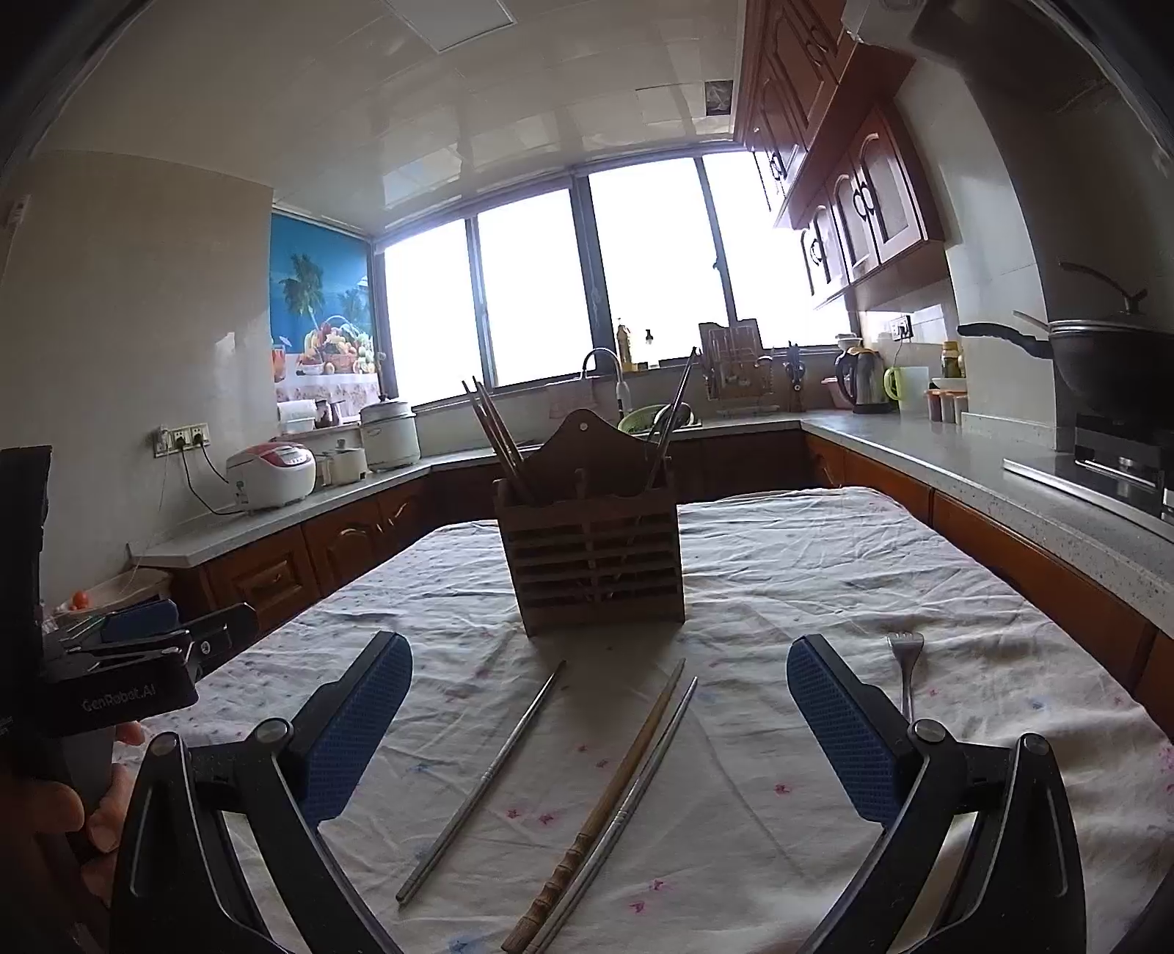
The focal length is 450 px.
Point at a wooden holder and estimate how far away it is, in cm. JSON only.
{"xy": [599, 547], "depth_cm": 37.1}
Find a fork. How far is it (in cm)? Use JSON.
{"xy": [907, 665], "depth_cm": 23.2}
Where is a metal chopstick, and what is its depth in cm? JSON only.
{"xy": [485, 782], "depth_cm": 21.3}
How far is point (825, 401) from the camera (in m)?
1.770
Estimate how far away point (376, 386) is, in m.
2.451
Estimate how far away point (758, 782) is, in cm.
18.7
